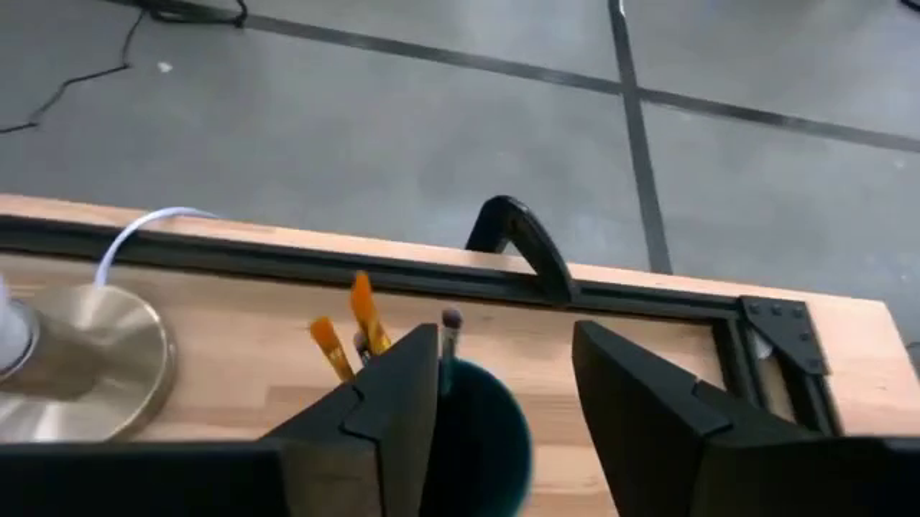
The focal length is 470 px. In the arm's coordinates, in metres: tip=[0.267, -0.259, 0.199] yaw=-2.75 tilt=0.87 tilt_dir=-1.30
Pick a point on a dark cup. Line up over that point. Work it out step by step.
Dark cup: pixel (477, 480)
Spot straight below the gripper: (453, 426)
Offset right in the picture ≈ 0.012 m
Offset up in the picture ≈ -0.024 m
Picture right, in the arm's axes = (cos(yaw), sin(yaw)) = (cos(-2.75), sin(-2.75)) = (-0.924, -0.382)
Picture up, in the arm's axes = (-sin(yaw), cos(yaw)) = (0.382, -0.924)
Move = offset right × picture right + offset up × picture up = 0.012 × (-0.924, -0.382) + (-0.024) × (0.382, -0.924) = (-0.020, 0.018) m
New position = tip + move = (0.267, -0.259) + (-0.020, 0.018) = (0.247, -0.241) m
Distance to move = √((-0.020)² + 0.018²) = 0.027 m
Lined up before the move (within 0.02 m)? 0.027 ≥ 0.02, so no
